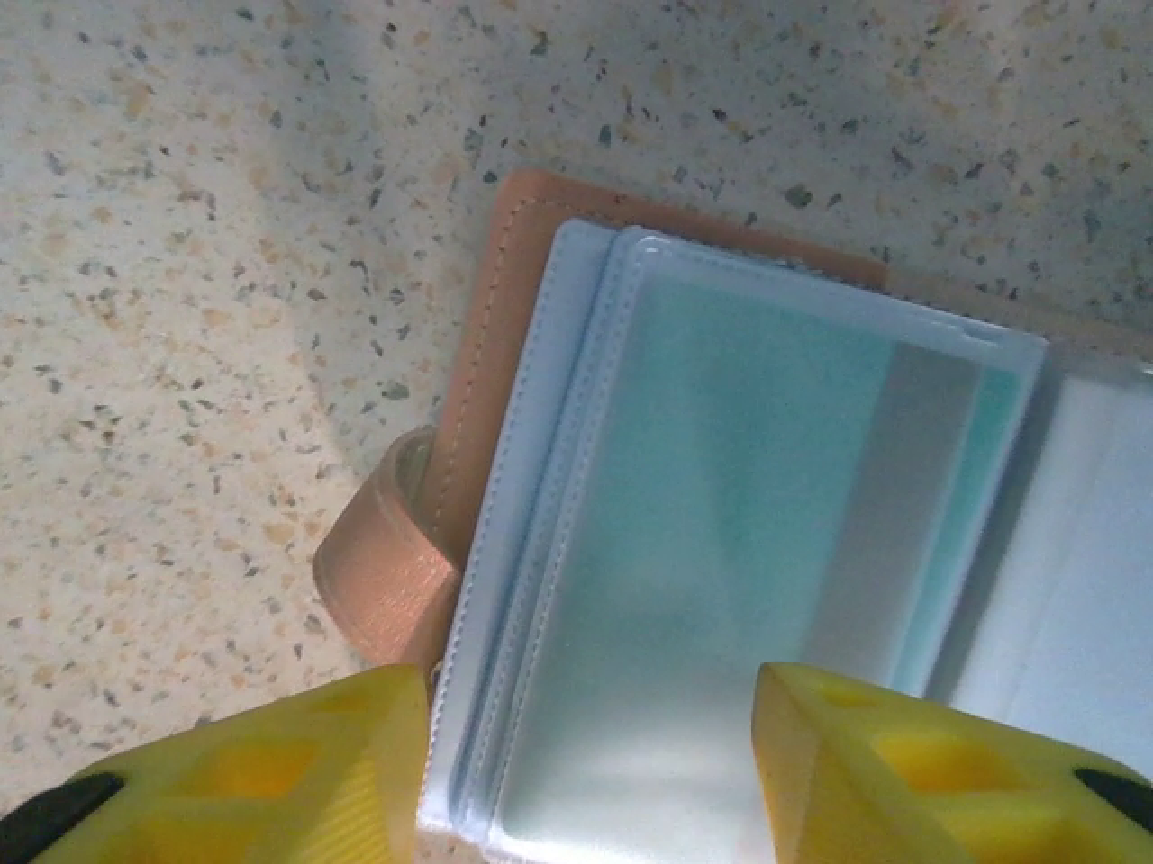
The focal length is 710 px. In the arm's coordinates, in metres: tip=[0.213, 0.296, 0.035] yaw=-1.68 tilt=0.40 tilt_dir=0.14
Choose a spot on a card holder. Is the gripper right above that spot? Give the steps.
Card holder: at (514, 270)
Spot straight below the gripper: (595, 674)
Gap right in the image ≈ -0.013 m
Gap up in the image ≈ 0.059 m
Image right, in the arm's axes = (cos(yaw), sin(yaw)) = (cos(-1.68), sin(-1.68)) = (-0.109, -0.994)
Image up, in the arm's axes = (-sin(yaw), cos(yaw)) = (0.994, -0.109)
Move = gap right × image right + gap up × image up = -0.013 × (-0.109, -0.994) + 0.059 × (0.994, -0.109) = (0.060, 0.006) m
Target = tip + move = (0.213, 0.296) + (0.060, 0.006) = (0.273, 0.302) m
Length of the move = √(0.060² + 0.006²) = 0.060 m
Lined up (within 0.02 m)? 0.060 ≥ 0.02, so no
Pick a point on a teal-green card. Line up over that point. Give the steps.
Teal-green card: at (757, 486)
Spot straight below the gripper: (595, 674)
Gap right in the image ≈ 0.023 m
Gap up in the image ≈ 0.028 m
Image right, in the arm's axes = (cos(yaw), sin(yaw)) = (cos(-1.68), sin(-1.68)) = (-0.109, -0.994)
Image up, in the arm's axes = (-sin(yaw), cos(yaw)) = (0.994, -0.109)
Move = gap right × image right + gap up × image up = 0.023 × (-0.109, -0.994) + 0.028 × (0.994, -0.109) = (0.025, -0.026) m
Target = tip + move = (0.213, 0.296) + (0.025, -0.026) = (0.238, 0.270) m
Length of the move = √(0.025² + (-0.026)²) = 0.036 m
Lined up before moving (within 0.02 m)? 0.036 ≥ 0.02, so no
